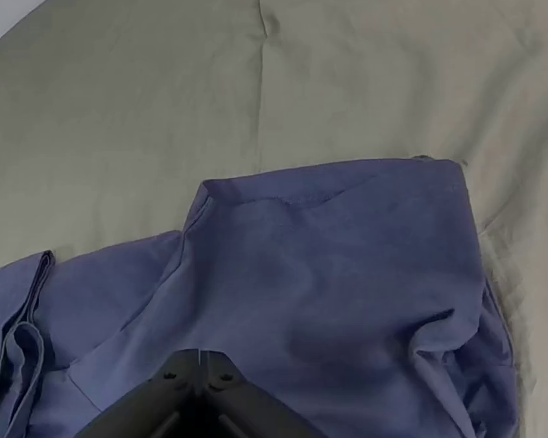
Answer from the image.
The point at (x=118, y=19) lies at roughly 479 millimetres from the camera.
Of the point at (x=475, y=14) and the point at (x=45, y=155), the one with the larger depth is the point at (x=45, y=155).
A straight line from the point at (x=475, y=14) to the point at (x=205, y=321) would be 320 millimetres long.
